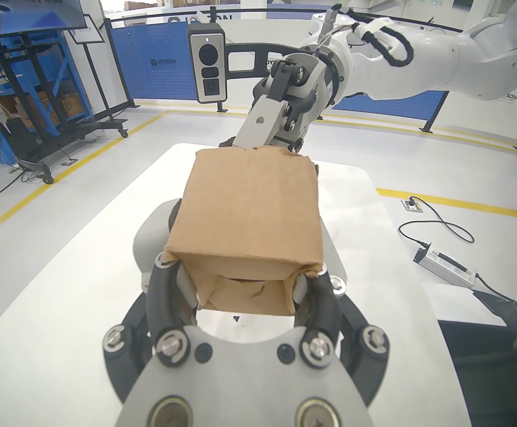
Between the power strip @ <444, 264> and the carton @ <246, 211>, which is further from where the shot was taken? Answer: the power strip
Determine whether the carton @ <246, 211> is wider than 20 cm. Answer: no
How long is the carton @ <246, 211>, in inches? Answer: 4.0 in
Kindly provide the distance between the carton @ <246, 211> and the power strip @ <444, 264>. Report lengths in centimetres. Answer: 135.1 cm
